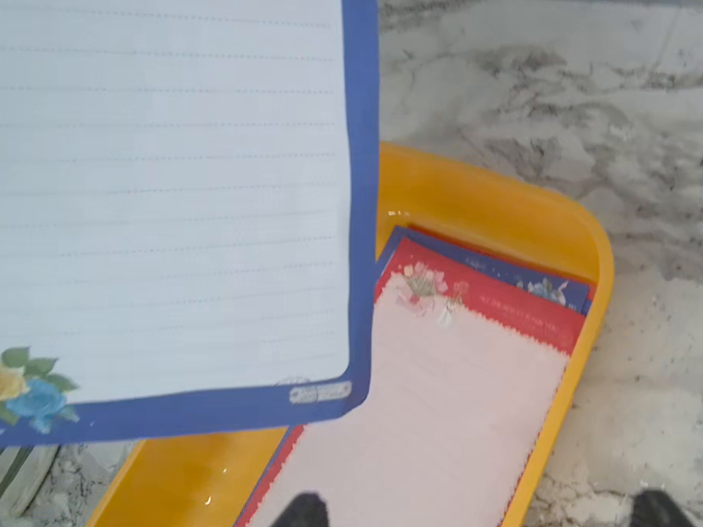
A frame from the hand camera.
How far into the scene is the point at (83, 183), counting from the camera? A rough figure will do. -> around 18 centimeters
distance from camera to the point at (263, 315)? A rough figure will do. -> around 20 centimeters
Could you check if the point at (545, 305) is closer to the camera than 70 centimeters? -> yes
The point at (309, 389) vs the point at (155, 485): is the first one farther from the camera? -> no
